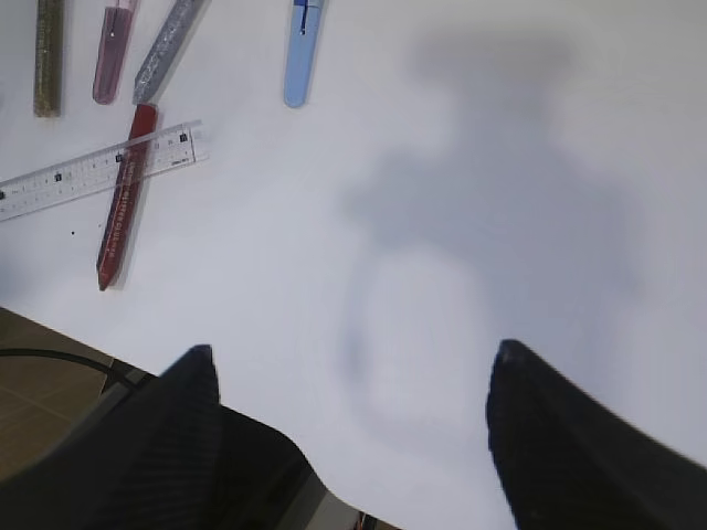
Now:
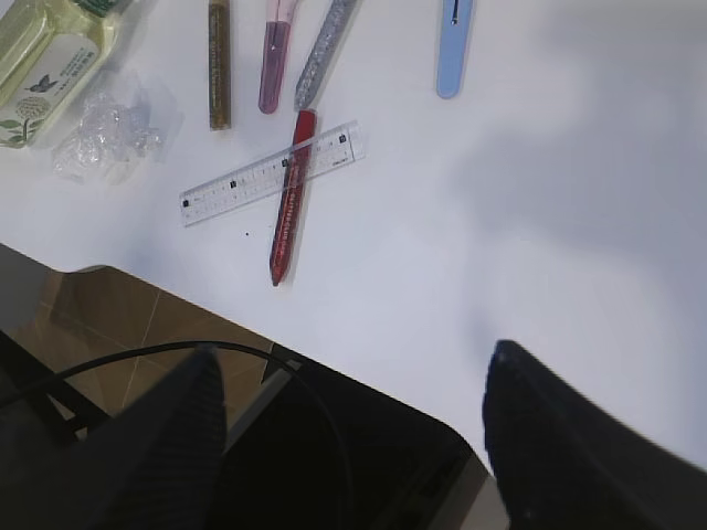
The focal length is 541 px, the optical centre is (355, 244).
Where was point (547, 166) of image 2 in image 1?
[383, 180]
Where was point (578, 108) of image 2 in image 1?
[411, 129]
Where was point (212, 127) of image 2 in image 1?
[37, 113]
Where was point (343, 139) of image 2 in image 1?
[183, 138]
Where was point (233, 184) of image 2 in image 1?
[58, 178]
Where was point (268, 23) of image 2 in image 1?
[108, 8]
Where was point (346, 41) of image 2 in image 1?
[192, 38]
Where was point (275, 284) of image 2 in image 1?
[102, 288]
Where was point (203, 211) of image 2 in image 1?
[22, 205]
